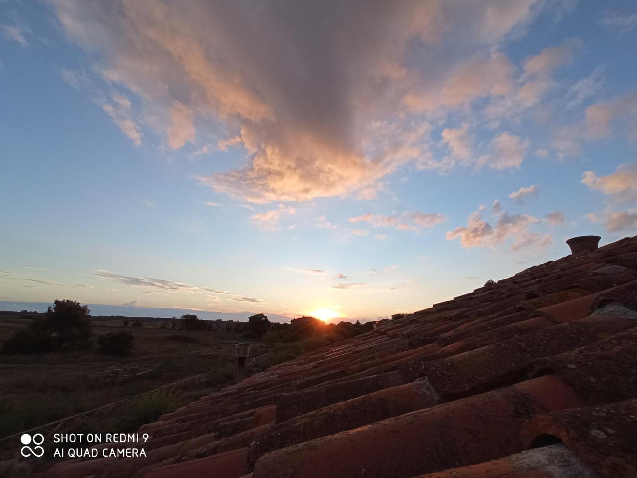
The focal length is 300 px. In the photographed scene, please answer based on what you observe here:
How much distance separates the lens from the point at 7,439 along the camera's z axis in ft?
33.3

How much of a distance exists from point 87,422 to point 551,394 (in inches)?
641

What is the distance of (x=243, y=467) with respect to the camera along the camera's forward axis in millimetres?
1890

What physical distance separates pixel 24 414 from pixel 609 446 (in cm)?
1805

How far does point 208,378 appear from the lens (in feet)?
62.6

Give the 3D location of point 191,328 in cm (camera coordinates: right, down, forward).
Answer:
(-3206, 2271, 7700)

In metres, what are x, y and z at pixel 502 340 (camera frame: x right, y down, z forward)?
(1.49, 0.82, 2.47)

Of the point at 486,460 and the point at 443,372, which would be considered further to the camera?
the point at 443,372

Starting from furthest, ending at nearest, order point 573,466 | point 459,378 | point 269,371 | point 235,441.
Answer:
point 269,371 → point 235,441 → point 459,378 → point 573,466

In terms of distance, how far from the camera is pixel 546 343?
2.00 meters

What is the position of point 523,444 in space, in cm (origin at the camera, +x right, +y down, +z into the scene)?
(85, 85, 127)

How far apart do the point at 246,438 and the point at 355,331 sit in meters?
28.8

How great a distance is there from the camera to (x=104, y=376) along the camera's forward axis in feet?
72.1

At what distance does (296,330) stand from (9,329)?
46.8 metres

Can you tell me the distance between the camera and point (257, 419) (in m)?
2.96

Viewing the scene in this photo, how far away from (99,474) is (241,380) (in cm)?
816

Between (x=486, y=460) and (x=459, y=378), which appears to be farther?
(x=459, y=378)

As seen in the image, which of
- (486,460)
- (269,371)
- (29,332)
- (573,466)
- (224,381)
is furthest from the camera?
(29,332)

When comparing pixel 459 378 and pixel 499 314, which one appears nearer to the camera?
pixel 459 378

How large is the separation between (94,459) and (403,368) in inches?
147

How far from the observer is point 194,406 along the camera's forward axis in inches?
216

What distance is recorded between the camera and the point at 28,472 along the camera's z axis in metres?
8.03

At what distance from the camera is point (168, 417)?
16.9 ft
